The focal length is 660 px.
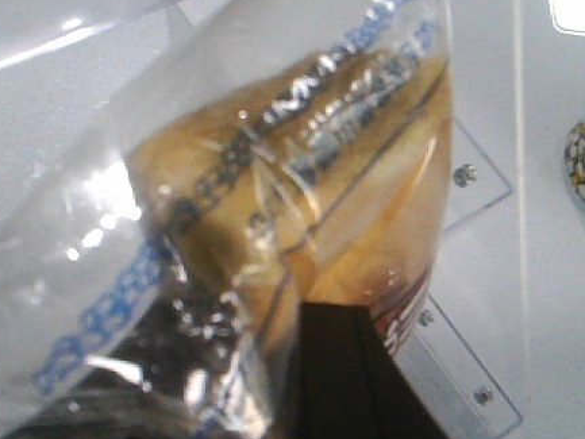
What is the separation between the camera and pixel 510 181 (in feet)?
1.30

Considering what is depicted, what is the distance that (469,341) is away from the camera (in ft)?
1.15

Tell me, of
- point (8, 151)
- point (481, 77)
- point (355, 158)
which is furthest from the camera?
point (481, 77)

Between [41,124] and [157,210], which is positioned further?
[41,124]

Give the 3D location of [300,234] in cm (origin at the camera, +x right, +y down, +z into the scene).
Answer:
(0.2, 0.3, 12.7)

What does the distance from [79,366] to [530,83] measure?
15.68 inches

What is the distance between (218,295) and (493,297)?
28.6 cm

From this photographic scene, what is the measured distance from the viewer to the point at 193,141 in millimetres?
130

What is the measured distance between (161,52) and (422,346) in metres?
0.22

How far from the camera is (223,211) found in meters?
0.12

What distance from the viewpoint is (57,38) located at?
378 mm

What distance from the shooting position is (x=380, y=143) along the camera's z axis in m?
0.14

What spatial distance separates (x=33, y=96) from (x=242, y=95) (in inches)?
10.21

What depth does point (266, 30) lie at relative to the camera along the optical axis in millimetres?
179

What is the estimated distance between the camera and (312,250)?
0.425 feet

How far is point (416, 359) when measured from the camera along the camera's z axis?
0.34m

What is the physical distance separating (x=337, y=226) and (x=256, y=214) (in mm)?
20

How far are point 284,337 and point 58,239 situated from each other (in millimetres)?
51

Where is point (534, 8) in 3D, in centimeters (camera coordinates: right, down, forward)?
(16.5, -14.4, 46.0)

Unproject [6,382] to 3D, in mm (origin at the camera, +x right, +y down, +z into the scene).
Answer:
(-41, 23, 94)

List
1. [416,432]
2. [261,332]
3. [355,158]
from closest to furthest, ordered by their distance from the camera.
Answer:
[416,432] < [261,332] < [355,158]

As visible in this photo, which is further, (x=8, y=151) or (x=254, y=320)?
(x=8, y=151)
